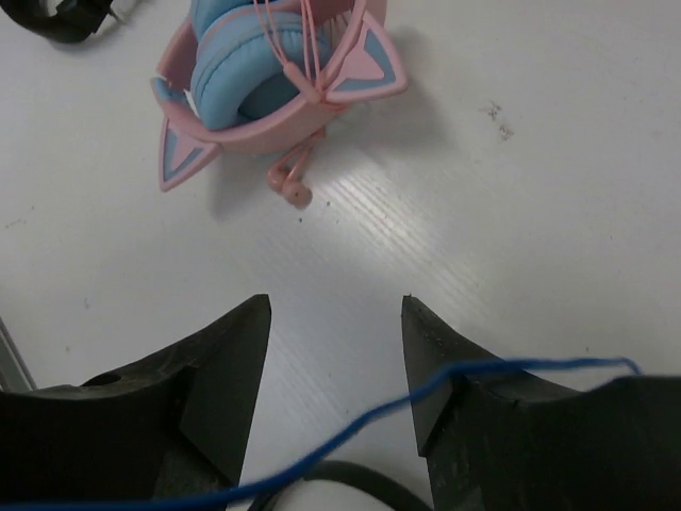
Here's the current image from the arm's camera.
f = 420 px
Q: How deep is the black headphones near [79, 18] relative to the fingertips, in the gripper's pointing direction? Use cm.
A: 29 centimetres
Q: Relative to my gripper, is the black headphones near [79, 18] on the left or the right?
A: left
